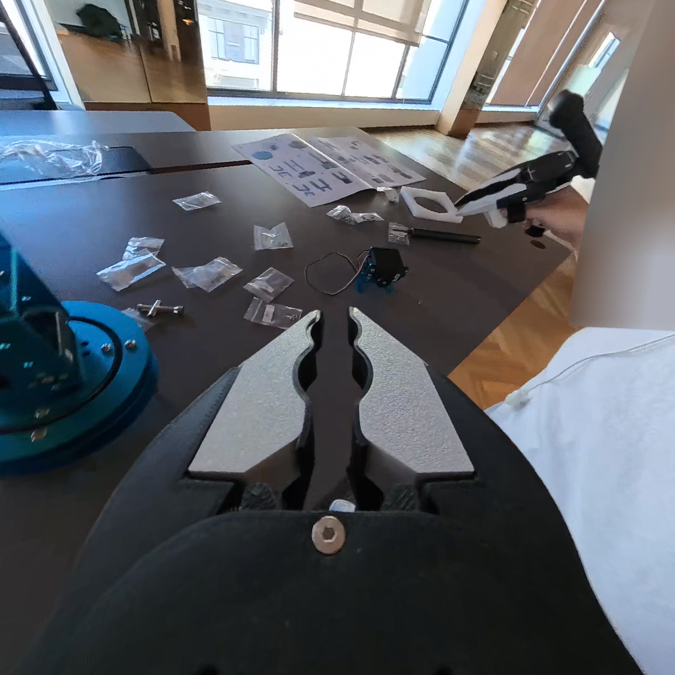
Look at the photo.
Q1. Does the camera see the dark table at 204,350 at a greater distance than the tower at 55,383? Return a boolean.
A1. True

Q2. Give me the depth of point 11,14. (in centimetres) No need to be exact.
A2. 202 centimetres

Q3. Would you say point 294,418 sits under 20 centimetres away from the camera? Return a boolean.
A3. True

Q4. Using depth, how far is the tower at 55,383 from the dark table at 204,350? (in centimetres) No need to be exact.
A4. 14 centimetres

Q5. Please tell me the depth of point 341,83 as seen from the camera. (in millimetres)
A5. 4037 millimetres

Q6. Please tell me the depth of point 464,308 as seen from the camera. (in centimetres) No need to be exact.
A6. 45 centimetres

